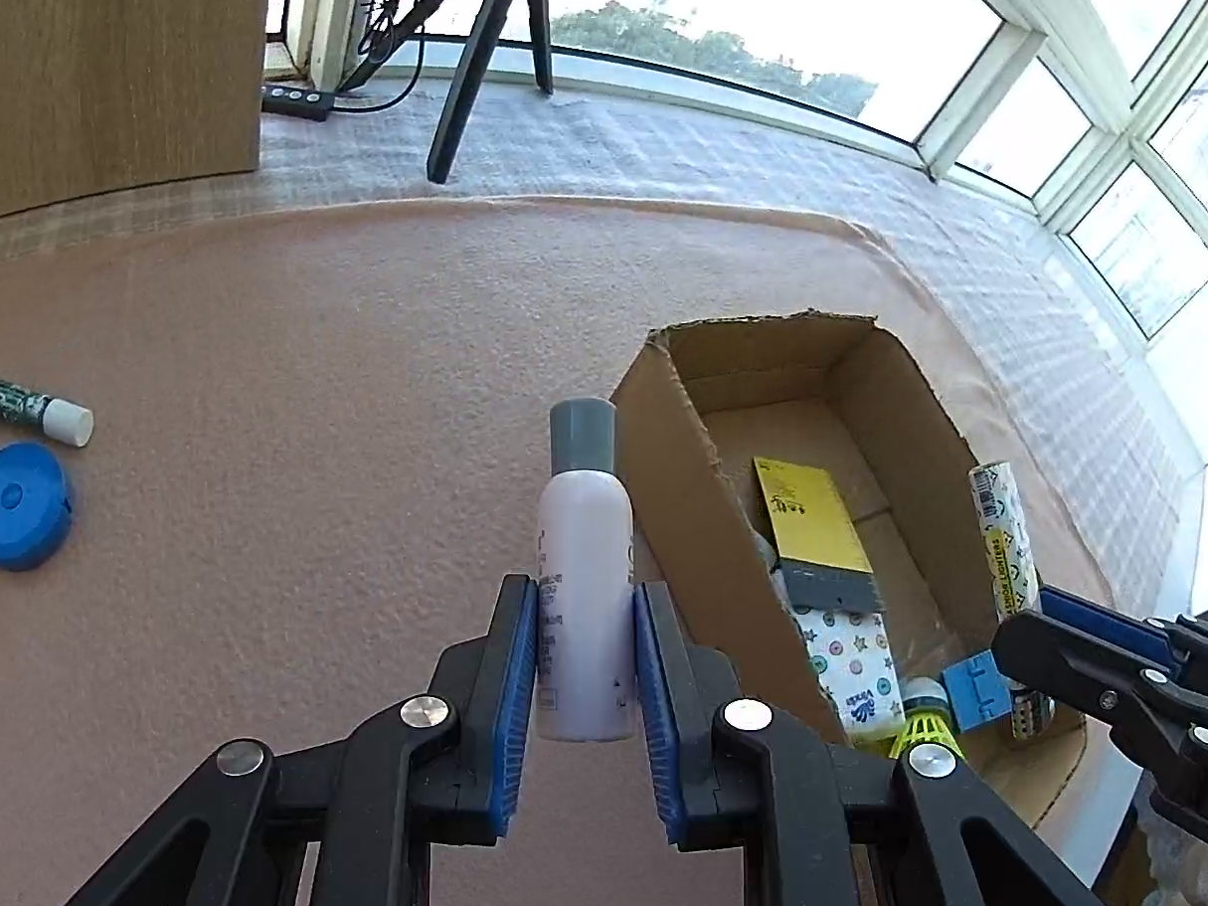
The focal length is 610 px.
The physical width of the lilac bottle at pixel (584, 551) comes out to 1.9 centimetres.
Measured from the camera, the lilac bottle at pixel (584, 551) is 11.6 centimetres away.
